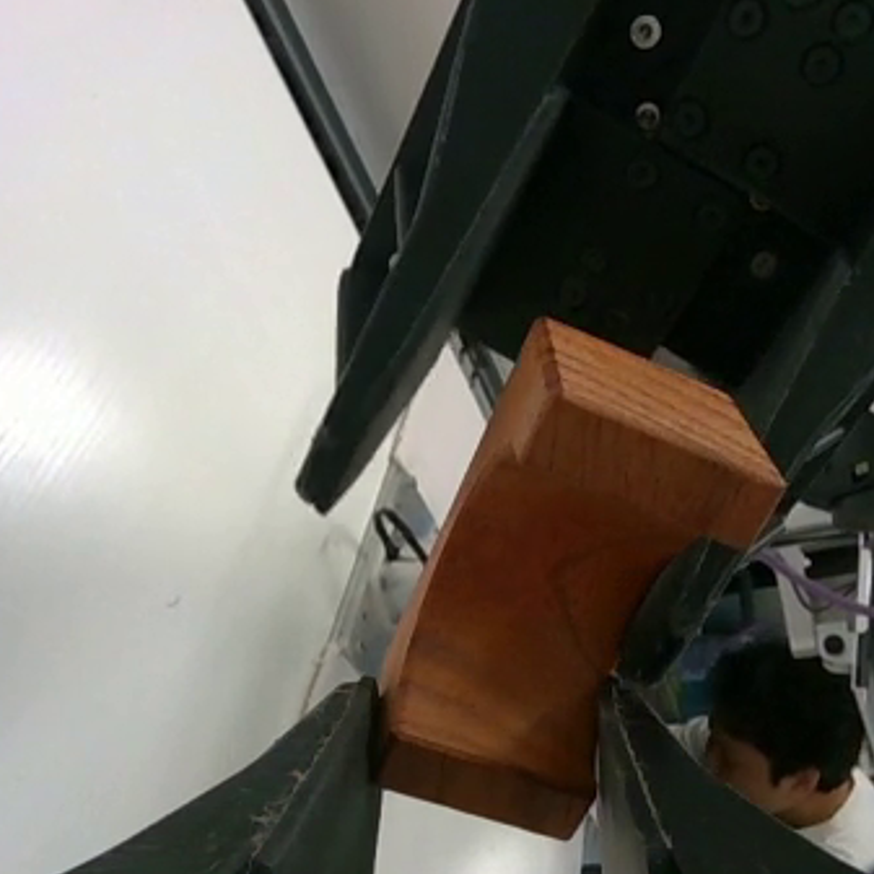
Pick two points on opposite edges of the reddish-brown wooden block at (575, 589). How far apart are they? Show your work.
True span ≈ 6.5 cm
Opposite edges: (473, 809), (675, 374)
Span in pixels = √((675 - 473)² + (809 - 374)²) = 480 px
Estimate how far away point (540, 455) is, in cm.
12.1
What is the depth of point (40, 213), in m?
0.50
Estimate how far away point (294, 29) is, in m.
0.92
